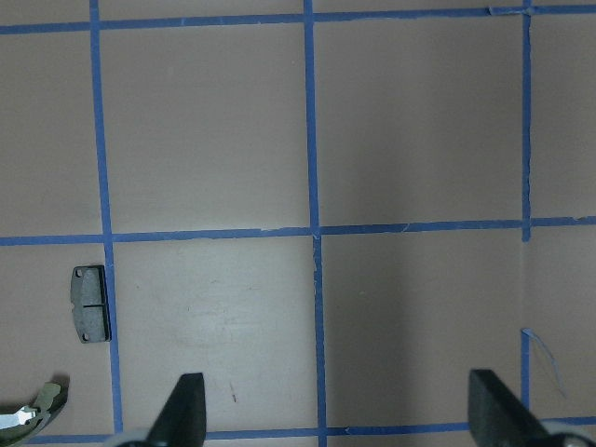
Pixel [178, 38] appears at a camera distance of 48 cm.
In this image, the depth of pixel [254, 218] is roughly 50 cm.
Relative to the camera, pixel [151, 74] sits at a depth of 49 cm.
